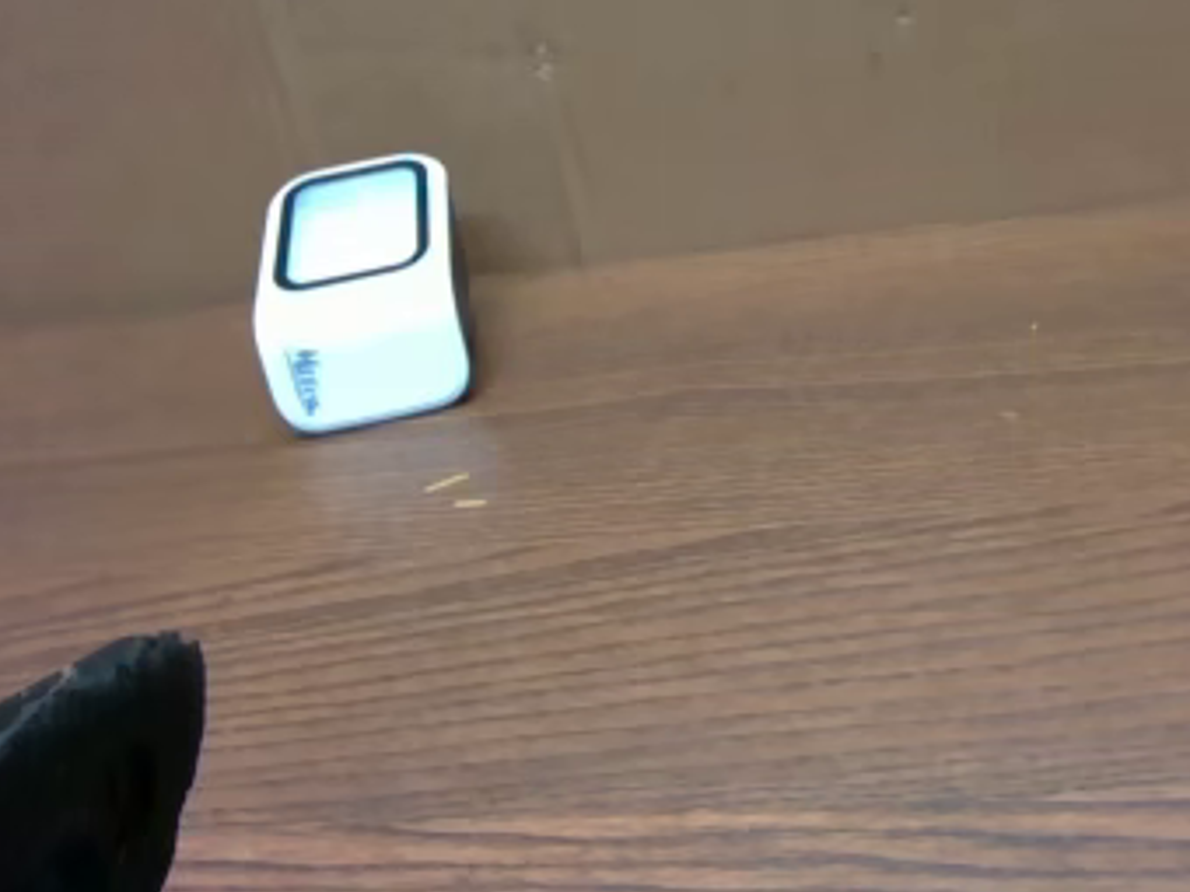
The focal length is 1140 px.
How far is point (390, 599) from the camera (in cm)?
40.8
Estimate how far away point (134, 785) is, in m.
0.087
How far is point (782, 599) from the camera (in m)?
0.376
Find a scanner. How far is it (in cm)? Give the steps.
Pixel: (358, 292)
Edge pixels: (254, 308), (459, 281)
Span in the image = √((459 - 254)² + (308 - 281)²) = 207 px
Real span ≈ 9.2 cm
Depth = focal length · real span / span in the image = 1140 · 9.2 / 207 = 50.7 cm
